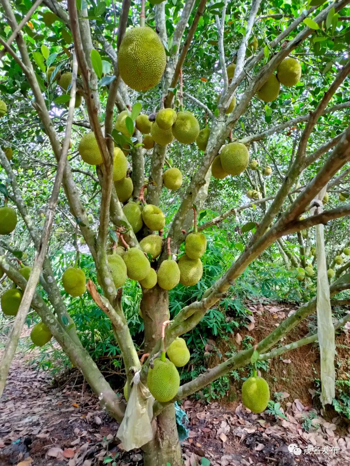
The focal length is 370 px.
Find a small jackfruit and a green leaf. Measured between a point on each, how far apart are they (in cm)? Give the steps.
Small jackfruit: at (141, 59), depth ≈ 136.2 cm
Green leaf: at (96, 62), depth ≈ 132.4 cm
Gap across the image ≈ 16.2 cm
Depth gap = 136.2 − 132.4 = 3.8 cm
Straight-line distance = √(gap across the image² + depth gap²) = √(16.2² + 3.8²) = 16.6 cm
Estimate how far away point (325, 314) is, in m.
1.48
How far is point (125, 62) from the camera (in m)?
1.31
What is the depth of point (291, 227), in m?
1.52
